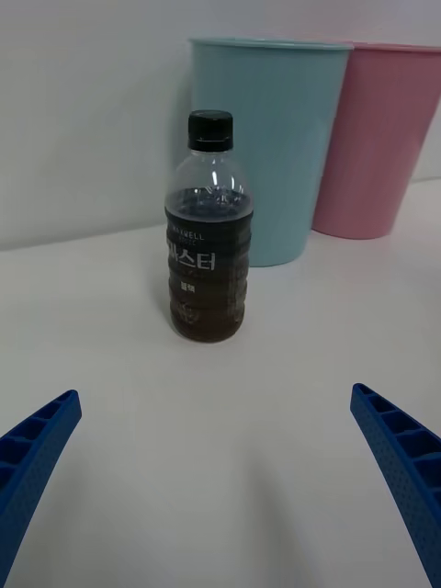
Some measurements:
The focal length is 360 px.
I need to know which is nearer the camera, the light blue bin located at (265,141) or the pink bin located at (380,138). That's the light blue bin.
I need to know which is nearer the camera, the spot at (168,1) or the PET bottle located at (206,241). That's the PET bottle located at (206,241).
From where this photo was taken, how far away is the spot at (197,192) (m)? It's about 0.25 meters away.
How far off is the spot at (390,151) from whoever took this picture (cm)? I'd say 44 centimeters.
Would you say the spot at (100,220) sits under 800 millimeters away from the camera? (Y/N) Y
